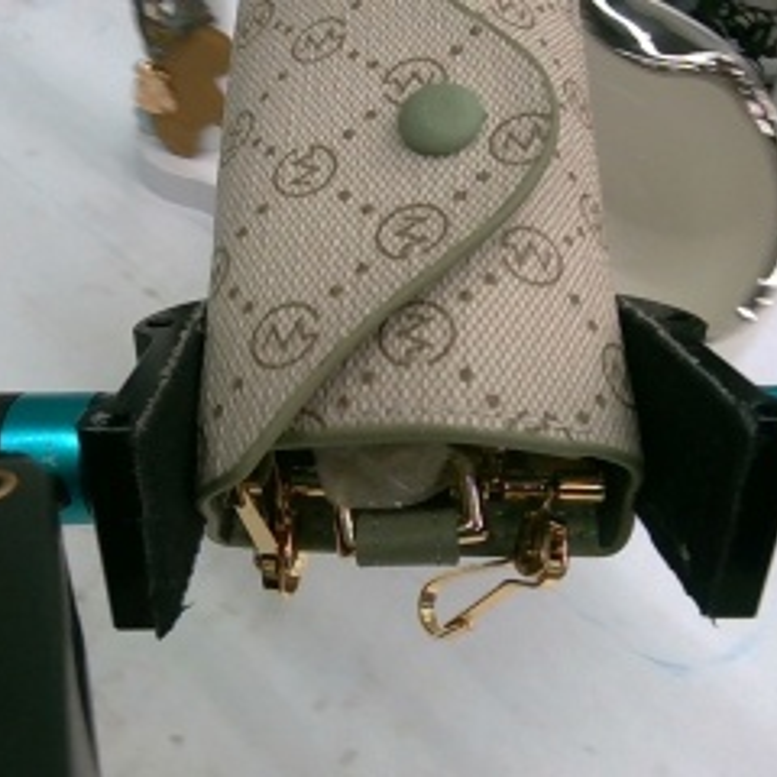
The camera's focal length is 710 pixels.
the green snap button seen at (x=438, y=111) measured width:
1.1 cm
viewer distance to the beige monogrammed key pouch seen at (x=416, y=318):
8.7 cm
